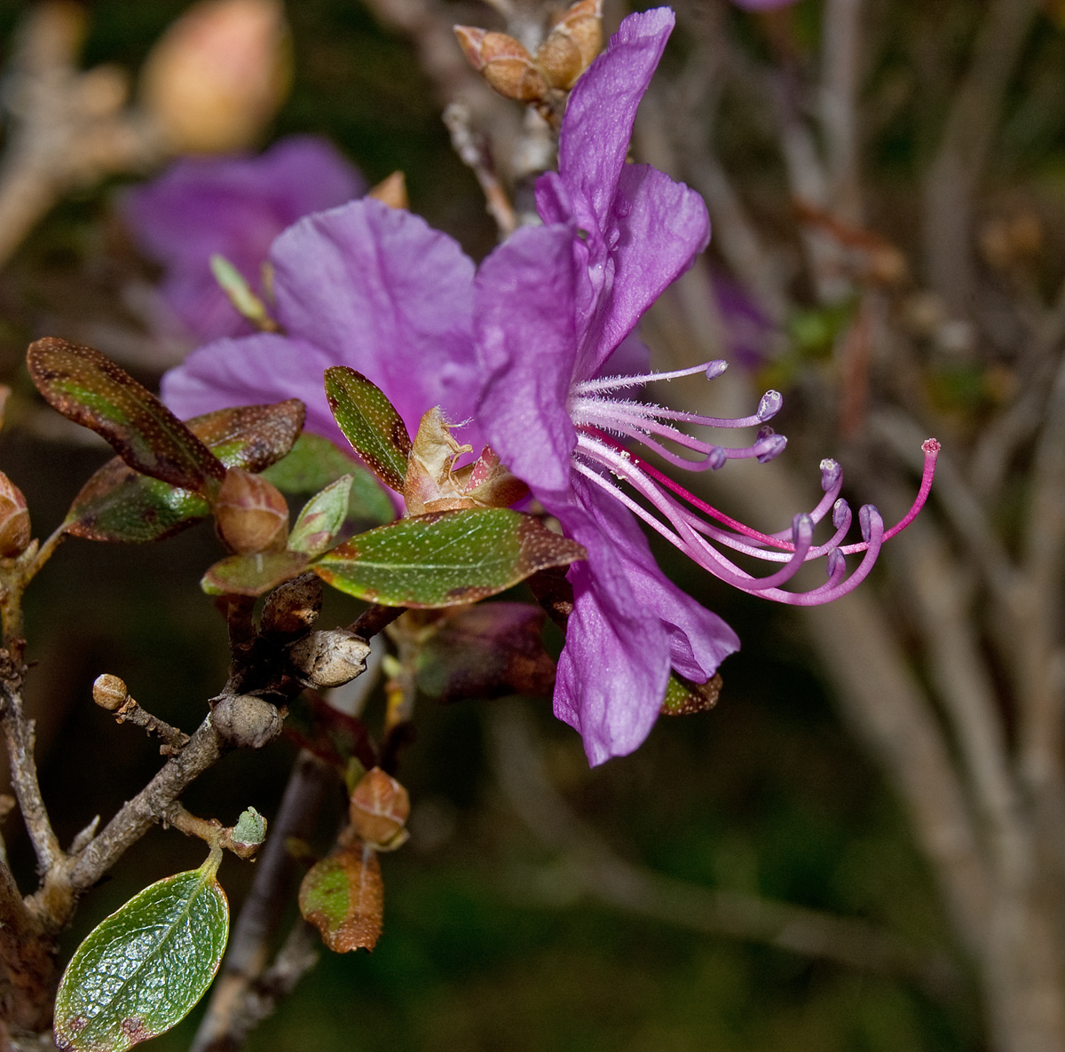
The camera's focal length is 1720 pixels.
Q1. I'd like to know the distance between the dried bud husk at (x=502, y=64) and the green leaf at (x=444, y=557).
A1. 1.4 inches

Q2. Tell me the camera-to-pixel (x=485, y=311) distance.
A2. 3.3 inches

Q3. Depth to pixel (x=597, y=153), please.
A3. 3.6 inches

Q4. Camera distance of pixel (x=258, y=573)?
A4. 3.2 inches

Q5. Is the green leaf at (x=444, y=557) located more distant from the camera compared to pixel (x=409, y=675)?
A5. nope

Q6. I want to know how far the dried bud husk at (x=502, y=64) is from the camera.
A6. 4.0 inches

